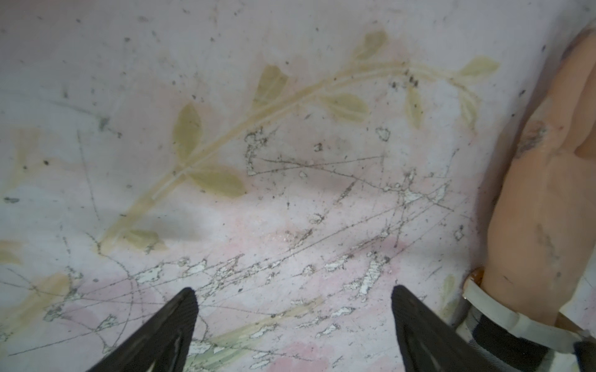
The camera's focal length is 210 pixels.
Operator: How far left/right must the TCP travel to sit in line with the pale whitish strap seen at (493,306)? Tell me briefly.
Robot: Best guess: 6 in right.
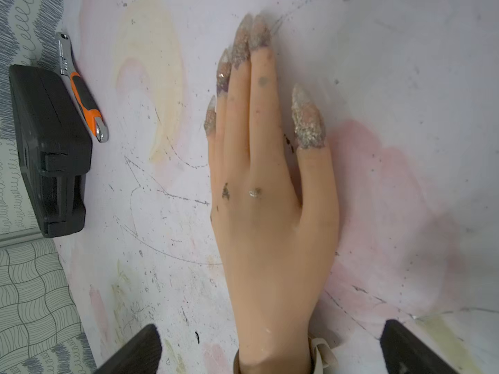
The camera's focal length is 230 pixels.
Operator: How far left/right must the TCP travel to sit in line with the whitish strap seen at (317,373)? Tell me briefly.
Robot: Best guess: 1 in right.
